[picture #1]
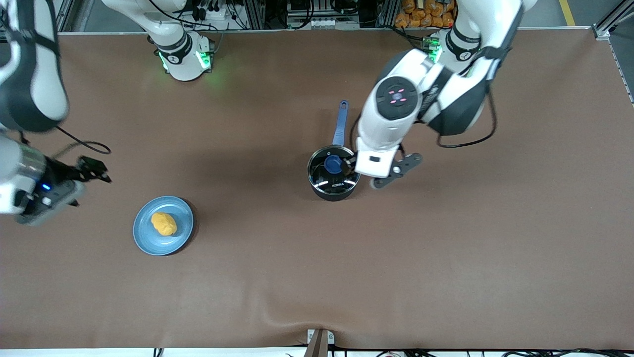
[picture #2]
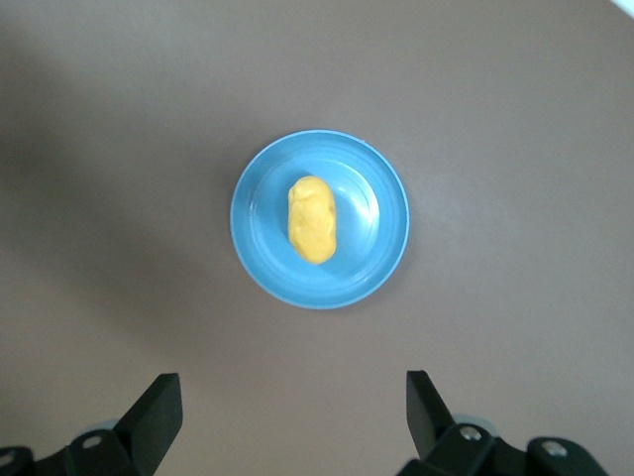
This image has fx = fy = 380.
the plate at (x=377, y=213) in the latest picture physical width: 7.7 inches
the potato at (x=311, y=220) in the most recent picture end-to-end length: 3.5 inches
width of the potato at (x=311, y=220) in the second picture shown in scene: 1.9 inches
